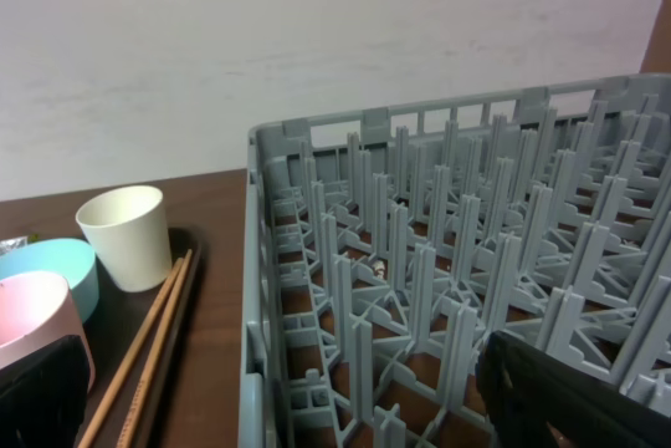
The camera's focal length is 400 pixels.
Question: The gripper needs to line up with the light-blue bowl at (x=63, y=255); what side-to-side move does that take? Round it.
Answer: 21 cm to the left

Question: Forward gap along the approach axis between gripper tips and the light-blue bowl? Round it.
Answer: 27 cm

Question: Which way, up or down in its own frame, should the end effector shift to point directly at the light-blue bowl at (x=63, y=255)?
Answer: down

